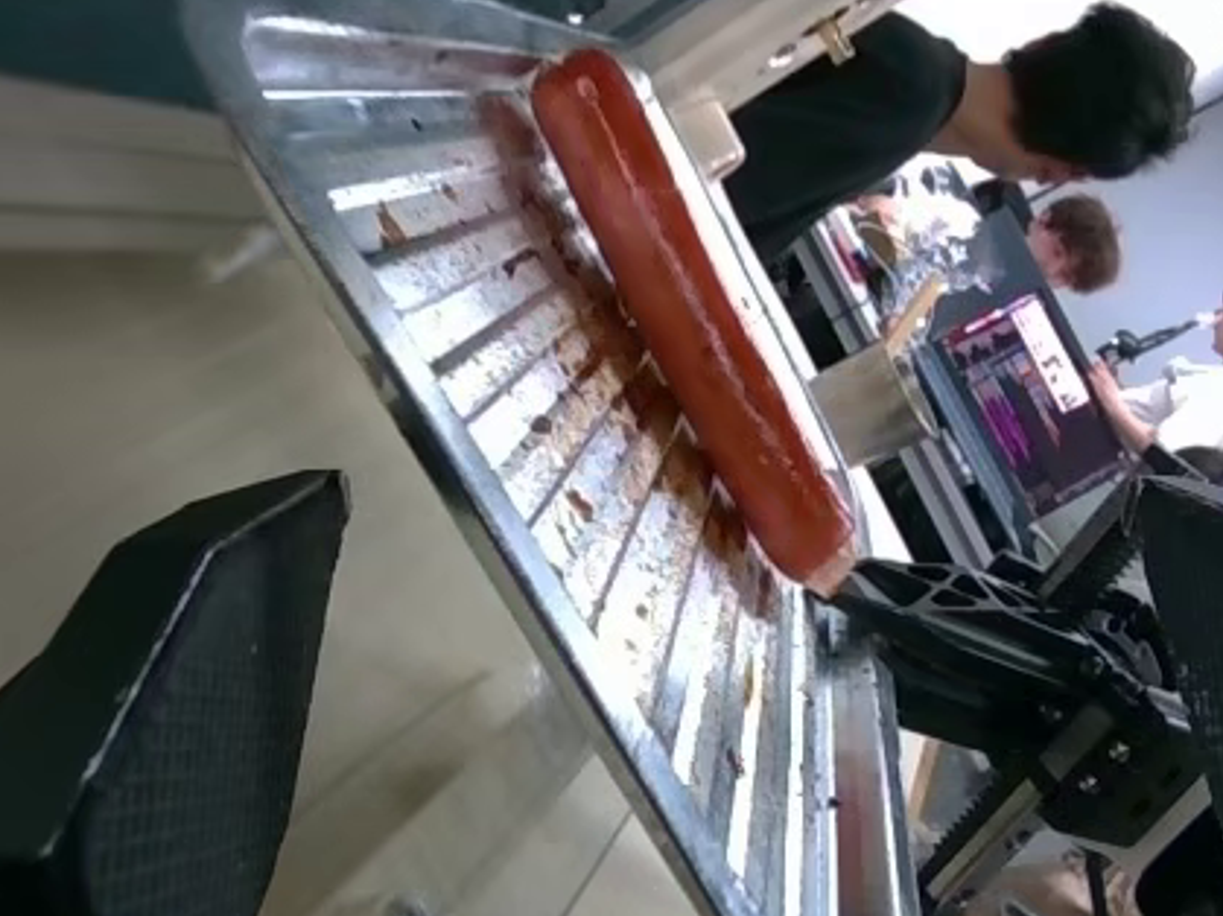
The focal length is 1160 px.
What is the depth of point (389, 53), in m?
0.167
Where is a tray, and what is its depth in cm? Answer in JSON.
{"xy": [369, 88], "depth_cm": 15.6}
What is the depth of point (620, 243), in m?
0.219
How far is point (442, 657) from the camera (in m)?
0.222
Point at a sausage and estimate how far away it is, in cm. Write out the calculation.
Pixel: (602, 138)
Opposite edges: (561, 63), (830, 594)
Span in pixels = √((830 - 561)² + (594 - 63)²) = 595 px
Actual span ≈ 11.7 cm
Depth = focal length · actual span / span in pixels = 1160 · 11.7 / 595 = 22.8 cm
